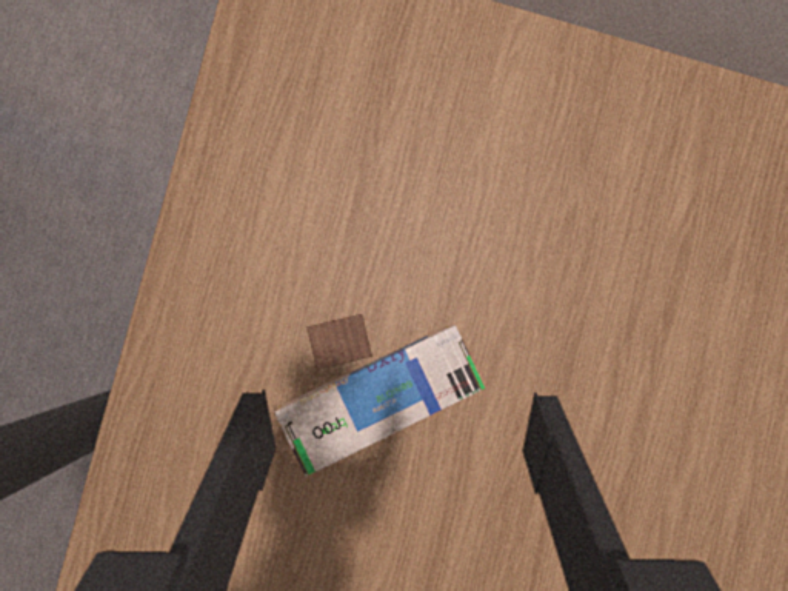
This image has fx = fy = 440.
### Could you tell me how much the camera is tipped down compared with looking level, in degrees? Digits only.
87

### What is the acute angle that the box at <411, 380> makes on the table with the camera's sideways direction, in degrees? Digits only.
25

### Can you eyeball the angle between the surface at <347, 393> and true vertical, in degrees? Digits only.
90

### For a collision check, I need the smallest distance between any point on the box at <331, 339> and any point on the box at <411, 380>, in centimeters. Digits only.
0.6

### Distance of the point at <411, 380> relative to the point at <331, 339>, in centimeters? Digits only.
9.2

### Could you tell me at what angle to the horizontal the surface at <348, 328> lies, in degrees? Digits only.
0

